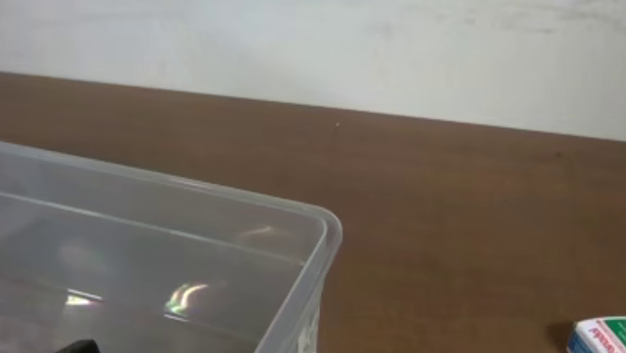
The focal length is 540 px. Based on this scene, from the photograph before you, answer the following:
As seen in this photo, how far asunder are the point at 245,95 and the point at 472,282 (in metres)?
0.394

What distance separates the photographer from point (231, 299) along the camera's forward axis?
1.018ft

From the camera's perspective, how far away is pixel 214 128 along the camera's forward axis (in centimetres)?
58.9

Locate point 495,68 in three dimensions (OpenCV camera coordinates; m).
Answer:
(0.204, -0.120, 0.580)

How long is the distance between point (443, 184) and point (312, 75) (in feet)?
0.736

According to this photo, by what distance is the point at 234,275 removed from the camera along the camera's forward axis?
0.989 feet

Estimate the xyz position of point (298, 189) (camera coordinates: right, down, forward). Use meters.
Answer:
(-0.011, 0.012, 0.481)

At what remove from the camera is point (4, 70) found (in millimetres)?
729

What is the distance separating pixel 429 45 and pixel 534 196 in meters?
0.209

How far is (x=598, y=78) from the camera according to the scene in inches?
22.00

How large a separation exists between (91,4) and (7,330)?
0.443 metres

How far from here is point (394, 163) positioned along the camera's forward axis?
0.528 meters

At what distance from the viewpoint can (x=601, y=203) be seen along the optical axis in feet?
1.538

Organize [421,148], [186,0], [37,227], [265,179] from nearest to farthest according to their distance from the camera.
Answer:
[37,227]
[265,179]
[421,148]
[186,0]

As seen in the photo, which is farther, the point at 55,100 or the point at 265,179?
the point at 55,100

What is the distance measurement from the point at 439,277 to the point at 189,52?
42.6 cm

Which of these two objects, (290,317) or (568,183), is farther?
(568,183)

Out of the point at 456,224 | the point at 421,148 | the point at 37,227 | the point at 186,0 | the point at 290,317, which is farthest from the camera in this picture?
the point at 186,0

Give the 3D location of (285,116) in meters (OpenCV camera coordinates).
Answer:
(-0.030, -0.068, 0.620)

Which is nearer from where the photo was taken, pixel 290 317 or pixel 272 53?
pixel 290 317

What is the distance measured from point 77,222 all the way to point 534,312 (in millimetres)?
291

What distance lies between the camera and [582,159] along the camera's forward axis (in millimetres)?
545

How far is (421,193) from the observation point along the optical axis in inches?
18.94
